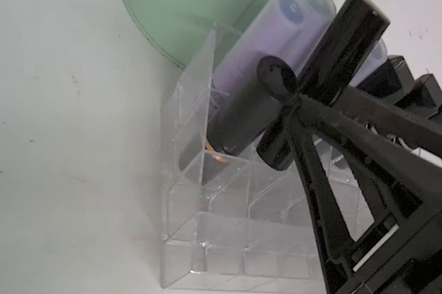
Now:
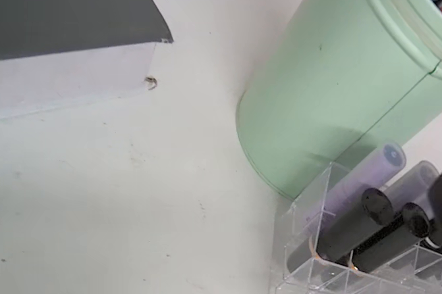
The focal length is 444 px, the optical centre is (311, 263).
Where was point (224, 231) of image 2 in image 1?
[108, 111]
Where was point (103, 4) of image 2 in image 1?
out of view
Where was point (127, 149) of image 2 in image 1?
out of view
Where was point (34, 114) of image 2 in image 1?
out of view
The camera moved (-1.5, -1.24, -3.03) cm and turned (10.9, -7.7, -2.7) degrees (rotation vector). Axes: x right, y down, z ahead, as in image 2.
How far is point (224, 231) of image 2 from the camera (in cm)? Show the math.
Match in image 1: (108, 111)
Lens distortion: small, but non-square pixels can throw off triangulation
Depth by eye ≈ 28.0 cm
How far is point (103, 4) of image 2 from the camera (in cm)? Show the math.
Match in image 1: out of view, so can't triangulate
Depth by eye ≈ 23.7 cm
